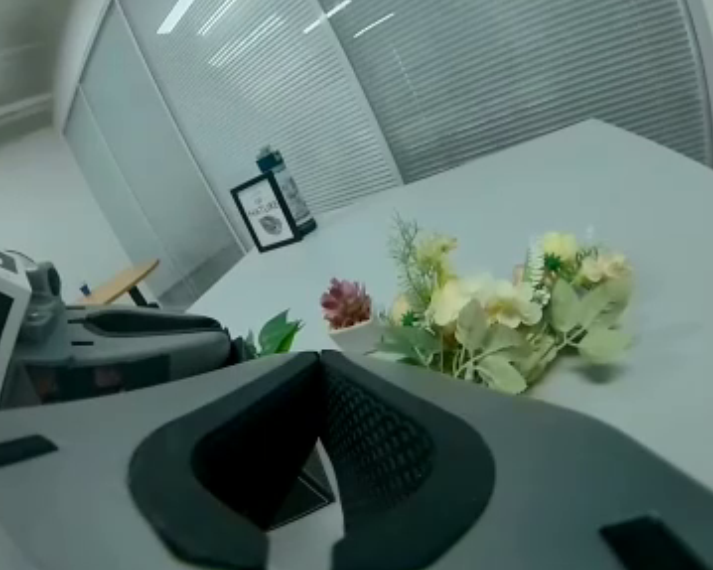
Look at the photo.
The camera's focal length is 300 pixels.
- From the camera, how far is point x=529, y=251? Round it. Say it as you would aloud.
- Twenty-seven centimetres.
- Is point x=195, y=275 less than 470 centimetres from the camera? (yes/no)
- Yes.
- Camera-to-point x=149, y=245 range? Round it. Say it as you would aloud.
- Two hundred forty-two centimetres.
